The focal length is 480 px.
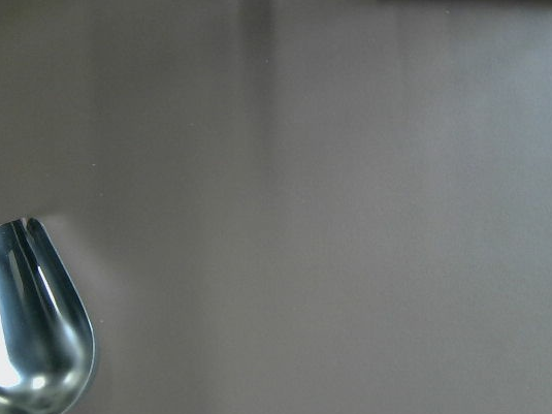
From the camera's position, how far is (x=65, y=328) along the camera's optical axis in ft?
1.13

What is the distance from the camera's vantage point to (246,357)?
362 millimetres

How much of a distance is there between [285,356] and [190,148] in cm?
17.5

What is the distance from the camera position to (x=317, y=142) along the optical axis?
1.208 feet

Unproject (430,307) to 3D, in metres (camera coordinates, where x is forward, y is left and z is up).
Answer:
(0.367, -0.120, -0.077)

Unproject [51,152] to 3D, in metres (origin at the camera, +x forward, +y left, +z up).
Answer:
(0.363, 0.170, 0.041)

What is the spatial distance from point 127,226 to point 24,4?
0.19m

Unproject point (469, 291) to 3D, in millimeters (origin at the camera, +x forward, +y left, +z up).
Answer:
(368, -150, -66)

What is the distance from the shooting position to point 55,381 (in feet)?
1.12

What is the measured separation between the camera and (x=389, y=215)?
36.8 centimetres

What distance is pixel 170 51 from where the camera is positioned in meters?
0.37

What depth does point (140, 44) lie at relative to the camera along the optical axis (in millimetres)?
367

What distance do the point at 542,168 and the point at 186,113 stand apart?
0.920 feet

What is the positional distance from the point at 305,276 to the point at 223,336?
0.254 feet

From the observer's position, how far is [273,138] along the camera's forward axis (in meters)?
0.37

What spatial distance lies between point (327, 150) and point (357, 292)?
112 millimetres

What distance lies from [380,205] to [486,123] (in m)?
0.11

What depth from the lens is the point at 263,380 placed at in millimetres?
362
